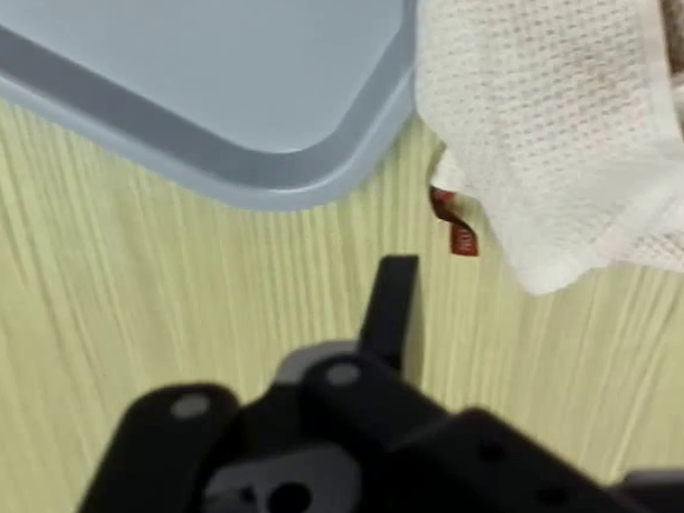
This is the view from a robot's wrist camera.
What distance separates the surface at (657, 160) from the camera (centimetres)? Round it.
28 cm

Let me know the depth of the surface at (176, 337). Measure in centimetres. Round it.
47 cm

How much distance separates the camera from the surface at (258, 132) (centimetres)? Round it.
37 cm

